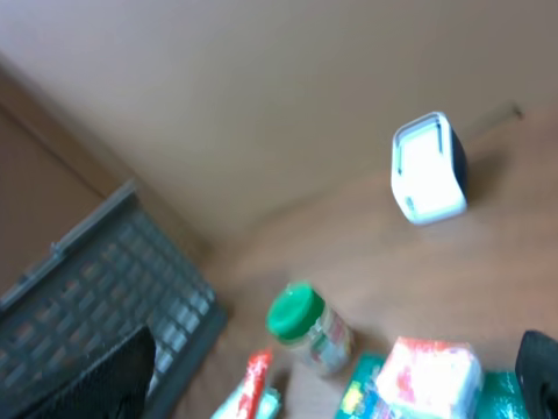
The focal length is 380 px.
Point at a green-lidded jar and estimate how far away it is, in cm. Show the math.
Pixel: (307, 326)
Endpoints: (278, 296), (345, 363)
Apparent span = √((345 - 278)² + (363 - 296)²) = 95 px
True span ≈ 10.6 cm
Distance from the camera = focal length · true span / apparent span = 380 · 10.6 / 95 = 42.4 cm
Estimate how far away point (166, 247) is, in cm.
62.3
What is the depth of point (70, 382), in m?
0.07
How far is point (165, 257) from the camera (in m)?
0.62
